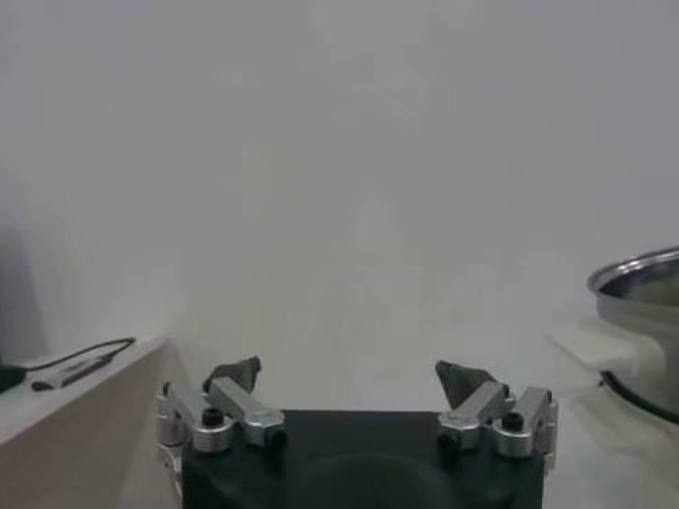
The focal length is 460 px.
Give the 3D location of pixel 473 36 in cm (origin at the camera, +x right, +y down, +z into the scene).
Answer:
(18.9, -30.7, 64.3)

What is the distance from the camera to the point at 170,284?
2.271 ft

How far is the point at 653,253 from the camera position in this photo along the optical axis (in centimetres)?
43.2

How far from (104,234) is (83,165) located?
111 mm

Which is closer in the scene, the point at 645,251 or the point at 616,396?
the point at 616,396

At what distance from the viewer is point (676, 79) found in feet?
2.058

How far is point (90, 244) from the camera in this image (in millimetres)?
698

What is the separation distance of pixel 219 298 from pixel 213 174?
0.607 feet

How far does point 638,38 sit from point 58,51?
2.770 ft

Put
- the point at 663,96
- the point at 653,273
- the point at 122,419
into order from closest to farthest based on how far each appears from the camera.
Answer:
the point at 653,273 → the point at 663,96 → the point at 122,419

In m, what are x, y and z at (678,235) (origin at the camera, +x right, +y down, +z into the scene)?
(0.471, -0.026, 0.633)

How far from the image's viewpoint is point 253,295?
0.684 m

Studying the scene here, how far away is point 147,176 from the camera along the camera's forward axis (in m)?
0.684

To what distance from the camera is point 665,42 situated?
0.627 m

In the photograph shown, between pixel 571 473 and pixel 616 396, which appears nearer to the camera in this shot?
pixel 616 396

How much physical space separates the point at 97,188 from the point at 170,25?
0.269 m

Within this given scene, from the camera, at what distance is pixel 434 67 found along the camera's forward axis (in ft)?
2.127

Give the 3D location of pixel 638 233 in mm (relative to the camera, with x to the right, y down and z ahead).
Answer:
(418, -30, 639)

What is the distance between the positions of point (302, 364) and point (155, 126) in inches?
16.57

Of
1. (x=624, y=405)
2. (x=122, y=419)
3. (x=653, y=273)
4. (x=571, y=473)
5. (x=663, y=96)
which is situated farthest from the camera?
(x=122, y=419)

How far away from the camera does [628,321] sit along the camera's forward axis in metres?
0.308

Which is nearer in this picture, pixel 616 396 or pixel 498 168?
pixel 616 396

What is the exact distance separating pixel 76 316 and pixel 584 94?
2.706ft
